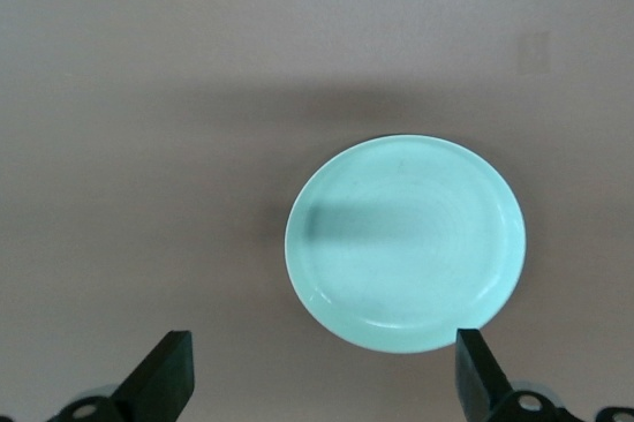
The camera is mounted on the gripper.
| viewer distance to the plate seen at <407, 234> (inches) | 14.1 |
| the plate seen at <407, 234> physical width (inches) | 7.3 |
